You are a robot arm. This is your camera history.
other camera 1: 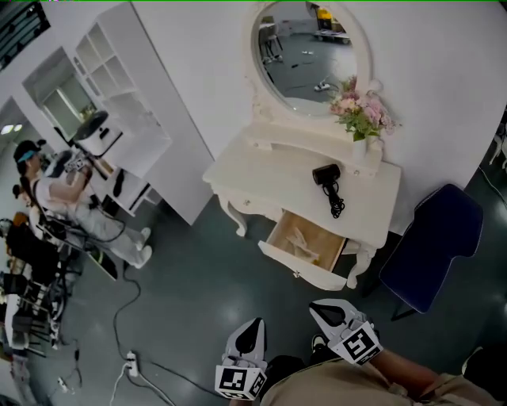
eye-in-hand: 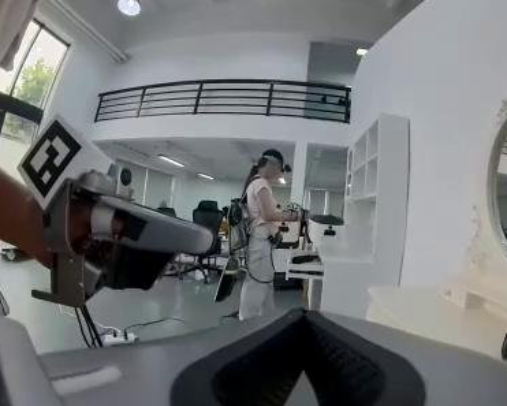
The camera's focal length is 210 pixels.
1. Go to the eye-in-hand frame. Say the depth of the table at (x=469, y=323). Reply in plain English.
It's about 0.36 m away.
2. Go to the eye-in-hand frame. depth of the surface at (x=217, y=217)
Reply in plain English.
It's about 3.21 m away.
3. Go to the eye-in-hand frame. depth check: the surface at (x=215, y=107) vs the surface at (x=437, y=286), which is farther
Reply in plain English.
The surface at (x=215, y=107) sits farther back.
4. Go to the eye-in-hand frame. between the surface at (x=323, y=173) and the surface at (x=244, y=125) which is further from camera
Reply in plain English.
It's the surface at (x=323, y=173).
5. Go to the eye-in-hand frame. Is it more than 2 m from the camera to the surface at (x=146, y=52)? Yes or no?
Yes.
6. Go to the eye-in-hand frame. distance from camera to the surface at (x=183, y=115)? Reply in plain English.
I'd say 3.95 m.
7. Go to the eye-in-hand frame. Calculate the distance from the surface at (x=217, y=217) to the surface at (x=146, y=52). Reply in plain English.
~4.57 m
